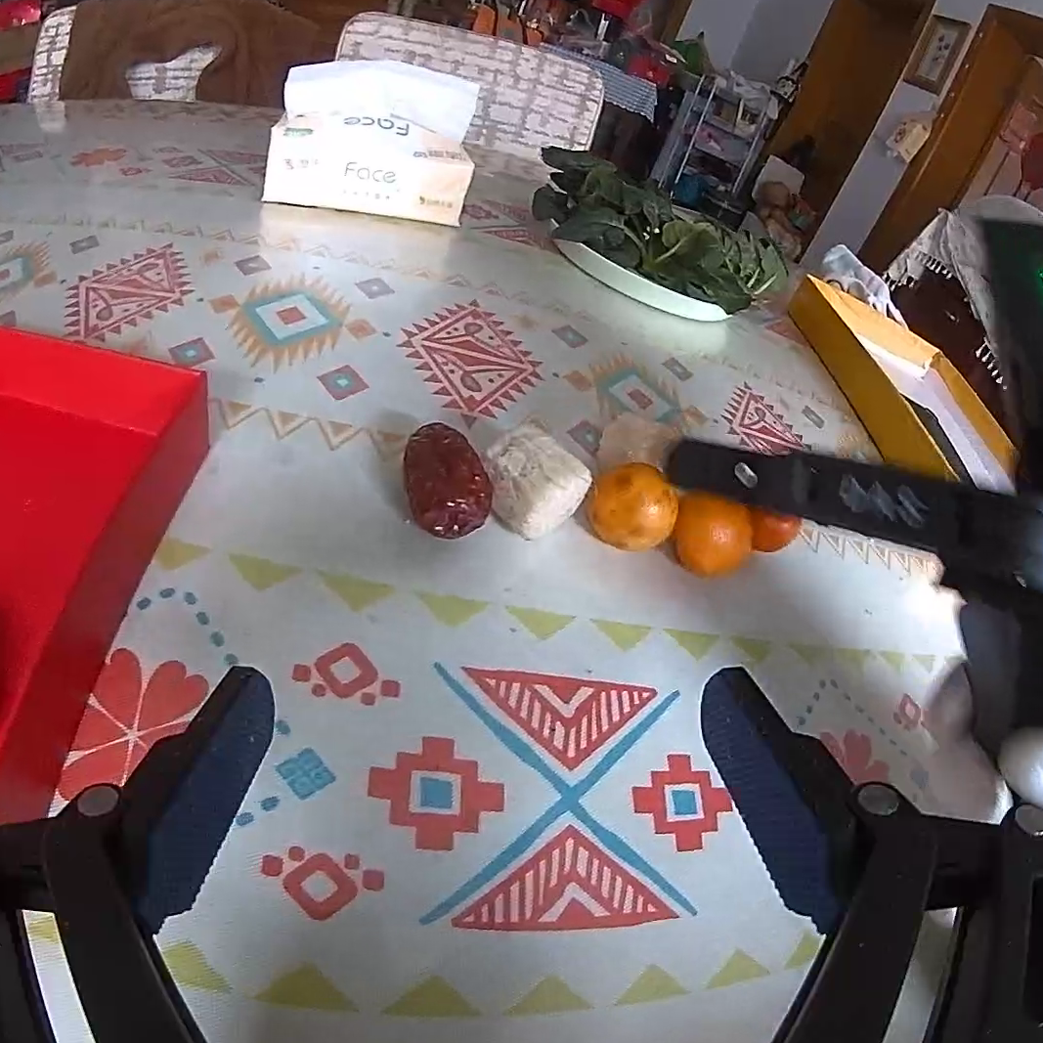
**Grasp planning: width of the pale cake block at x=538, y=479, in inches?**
1.5 in.

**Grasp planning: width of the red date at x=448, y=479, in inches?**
1.1 in.

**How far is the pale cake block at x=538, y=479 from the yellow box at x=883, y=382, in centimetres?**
33.9 cm.

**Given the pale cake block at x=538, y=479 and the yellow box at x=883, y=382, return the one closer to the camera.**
The pale cake block.

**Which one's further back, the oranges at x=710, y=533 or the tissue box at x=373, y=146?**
The tissue box.

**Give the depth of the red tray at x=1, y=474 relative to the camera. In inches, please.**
6.5 in.

